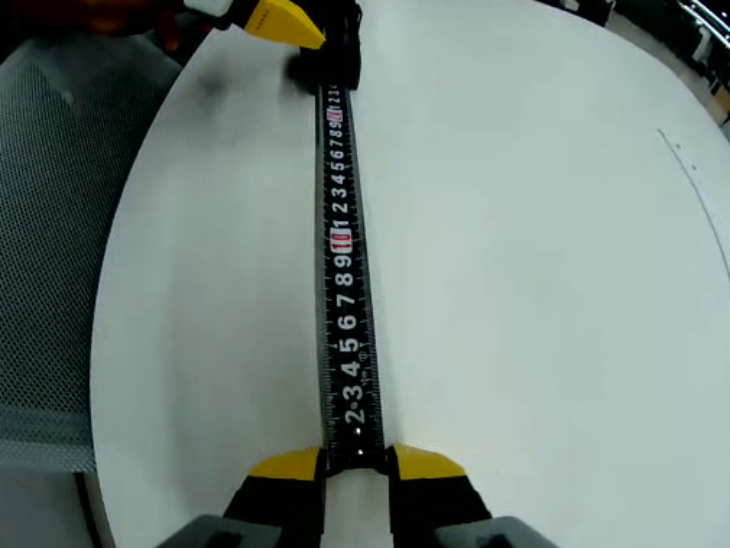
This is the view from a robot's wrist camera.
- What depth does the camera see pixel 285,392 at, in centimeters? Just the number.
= 13.1
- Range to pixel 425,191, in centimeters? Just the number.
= 16.9
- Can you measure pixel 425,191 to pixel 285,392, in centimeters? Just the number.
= 13.1
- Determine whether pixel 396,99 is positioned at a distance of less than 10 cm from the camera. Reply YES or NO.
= NO
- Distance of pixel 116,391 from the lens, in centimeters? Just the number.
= 13.2
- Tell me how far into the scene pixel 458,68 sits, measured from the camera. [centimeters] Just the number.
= 22.4
